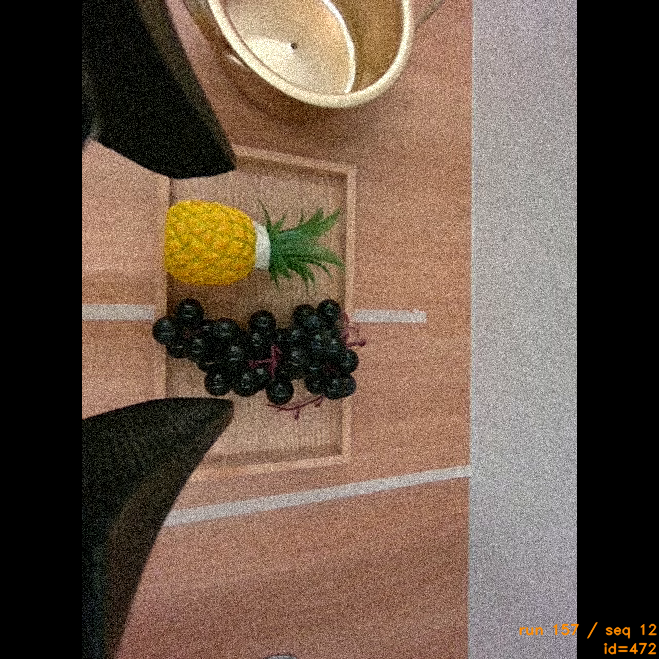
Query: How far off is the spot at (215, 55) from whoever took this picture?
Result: 33.0 centimeters
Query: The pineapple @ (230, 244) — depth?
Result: 27.1 centimeters
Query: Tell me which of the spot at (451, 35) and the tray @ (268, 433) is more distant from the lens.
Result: The spot at (451, 35)
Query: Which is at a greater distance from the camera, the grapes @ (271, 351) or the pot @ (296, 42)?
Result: The pot
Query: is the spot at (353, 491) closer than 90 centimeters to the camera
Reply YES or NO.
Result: YES
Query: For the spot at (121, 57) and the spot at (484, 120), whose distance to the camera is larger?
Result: The spot at (484, 120)
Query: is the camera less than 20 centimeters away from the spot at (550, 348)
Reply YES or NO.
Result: NO
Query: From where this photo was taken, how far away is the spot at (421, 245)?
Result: 40.1 centimeters
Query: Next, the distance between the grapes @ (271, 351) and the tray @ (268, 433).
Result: 8.4 centimeters
